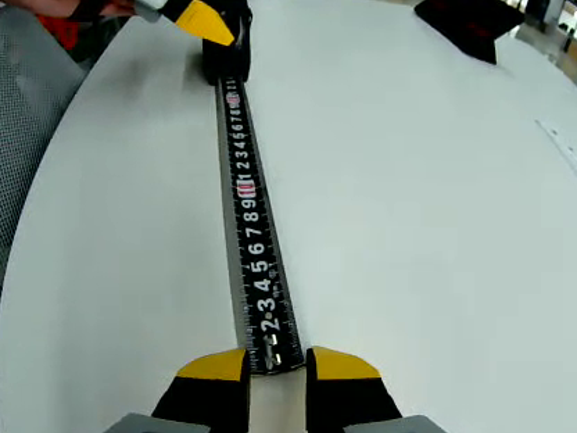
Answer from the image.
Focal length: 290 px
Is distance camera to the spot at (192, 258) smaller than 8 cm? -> No
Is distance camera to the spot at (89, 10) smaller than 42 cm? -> Yes
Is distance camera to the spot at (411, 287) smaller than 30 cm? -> Yes
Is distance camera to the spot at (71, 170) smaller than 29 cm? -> Yes
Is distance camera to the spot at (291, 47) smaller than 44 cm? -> Yes
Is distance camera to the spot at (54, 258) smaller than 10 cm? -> No
